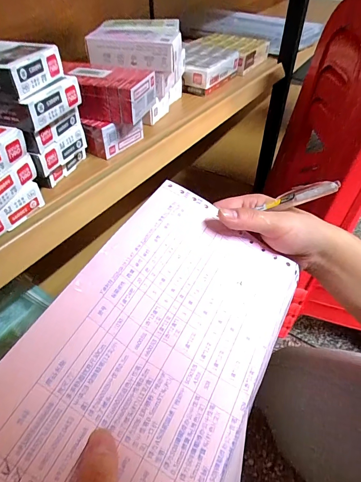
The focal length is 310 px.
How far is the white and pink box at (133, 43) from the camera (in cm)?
41.5
